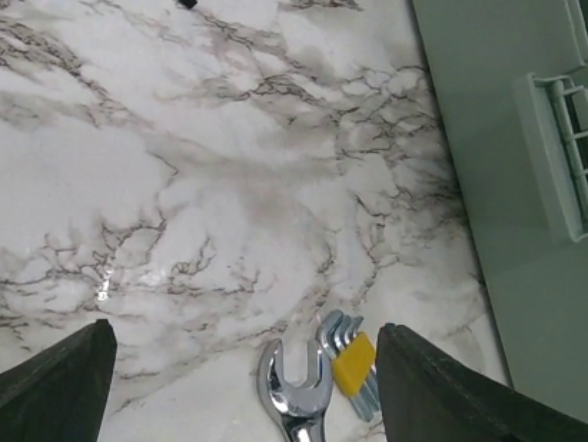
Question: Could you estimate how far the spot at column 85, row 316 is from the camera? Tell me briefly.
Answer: About 22.7cm.

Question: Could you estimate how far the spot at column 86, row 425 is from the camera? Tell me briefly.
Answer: About 12.2cm.

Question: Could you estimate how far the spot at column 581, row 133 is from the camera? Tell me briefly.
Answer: About 31.1cm.

